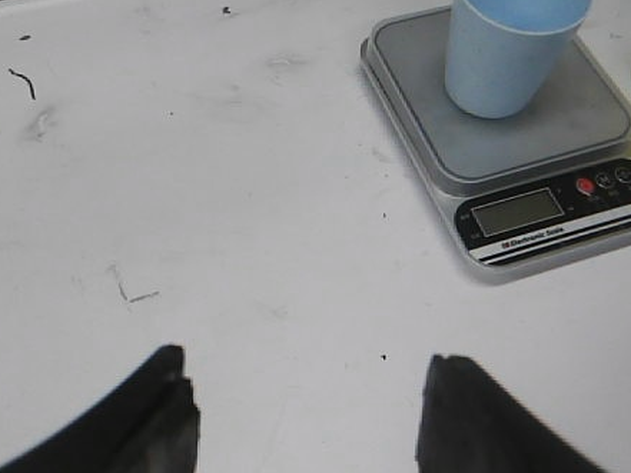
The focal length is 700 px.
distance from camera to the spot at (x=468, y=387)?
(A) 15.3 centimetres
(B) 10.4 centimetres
(B) 10.4 centimetres

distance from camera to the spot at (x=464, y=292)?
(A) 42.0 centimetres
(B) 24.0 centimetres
(A) 42.0 centimetres

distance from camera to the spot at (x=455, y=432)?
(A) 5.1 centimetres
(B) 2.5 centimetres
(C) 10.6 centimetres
(C) 10.6 centimetres

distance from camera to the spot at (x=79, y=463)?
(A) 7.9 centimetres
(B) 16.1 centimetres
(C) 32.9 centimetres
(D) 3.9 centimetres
(A) 7.9 centimetres

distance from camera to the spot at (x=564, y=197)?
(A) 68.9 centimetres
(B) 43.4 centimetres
(B) 43.4 centimetres

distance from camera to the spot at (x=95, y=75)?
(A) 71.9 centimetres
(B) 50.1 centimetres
(B) 50.1 centimetres

